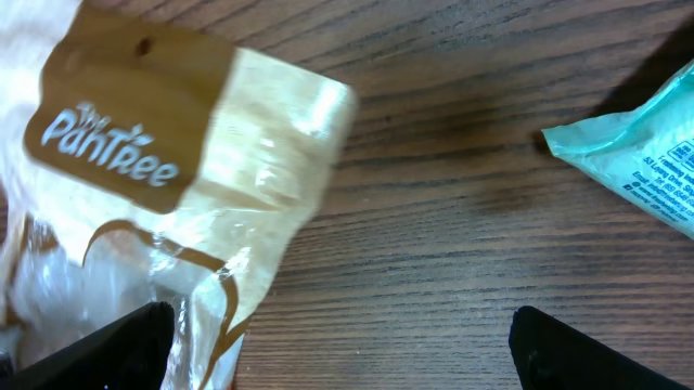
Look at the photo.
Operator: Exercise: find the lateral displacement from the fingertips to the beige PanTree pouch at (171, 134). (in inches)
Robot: I need to move sideways to line up with the beige PanTree pouch at (171, 134), and the move is 2.7 in to the left.
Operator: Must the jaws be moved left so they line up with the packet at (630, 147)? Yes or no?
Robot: No.
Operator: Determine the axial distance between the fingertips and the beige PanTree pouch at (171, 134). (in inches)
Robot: Projected onto the approach axis, the distance from the fingertips to the beige PanTree pouch at (171, 134) comes to 2.5 in.
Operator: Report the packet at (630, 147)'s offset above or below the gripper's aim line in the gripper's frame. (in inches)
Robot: The up/down offset of the packet at (630, 147) from the tool axis, in the gripper's own frame, is 1.8 in up.
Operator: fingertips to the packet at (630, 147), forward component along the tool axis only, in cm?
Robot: The gripper's remaining advance to be level with the packet at (630, 147) is 1.3 cm.
